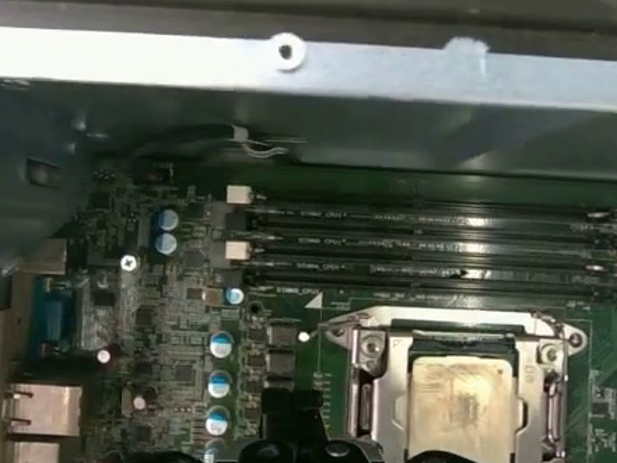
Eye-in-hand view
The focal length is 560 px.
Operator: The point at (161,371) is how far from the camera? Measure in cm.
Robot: 21.3
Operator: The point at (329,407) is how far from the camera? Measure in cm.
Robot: 22.0
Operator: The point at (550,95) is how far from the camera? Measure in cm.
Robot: 7.3
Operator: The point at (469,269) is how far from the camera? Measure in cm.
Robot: 22.5
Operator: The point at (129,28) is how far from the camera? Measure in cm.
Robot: 6.7
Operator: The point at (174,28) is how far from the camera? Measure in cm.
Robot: 6.7
